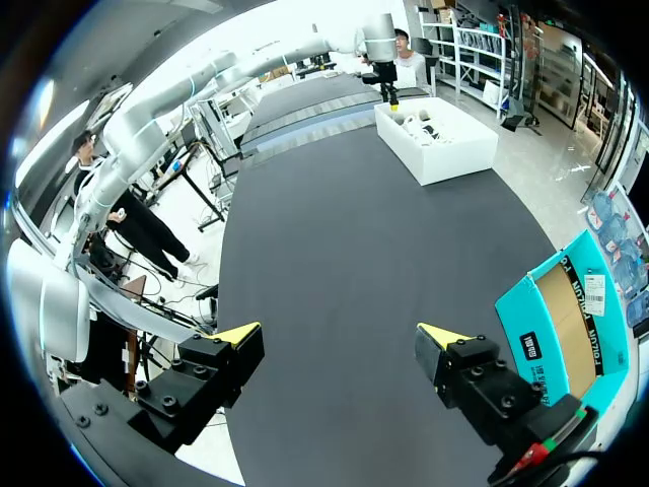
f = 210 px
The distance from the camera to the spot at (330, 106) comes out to 45.0 in.
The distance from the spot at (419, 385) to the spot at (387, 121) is 29.8 in.
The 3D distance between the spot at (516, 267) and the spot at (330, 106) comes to 52.0 in.
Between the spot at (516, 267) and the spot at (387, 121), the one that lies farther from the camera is the spot at (387, 121).
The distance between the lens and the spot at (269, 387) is 15.2 in.
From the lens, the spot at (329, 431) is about 12.3 in away.
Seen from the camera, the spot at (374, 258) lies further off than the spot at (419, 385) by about 6.8 in.
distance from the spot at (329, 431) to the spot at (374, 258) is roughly 16.1 in
